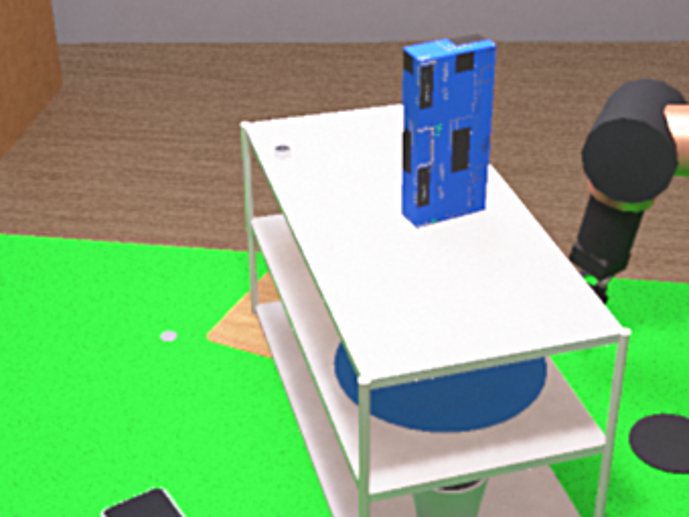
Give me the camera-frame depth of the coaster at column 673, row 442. Estimated at 137 cm.
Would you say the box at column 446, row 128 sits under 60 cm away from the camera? no
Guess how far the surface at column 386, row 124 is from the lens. Approximately 145 cm.
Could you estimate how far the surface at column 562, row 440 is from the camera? Approximately 116 cm.
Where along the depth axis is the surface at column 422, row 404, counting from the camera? 120 cm.
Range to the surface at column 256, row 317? Depth: 159 cm.
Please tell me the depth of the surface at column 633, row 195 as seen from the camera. Close to 131 cm.
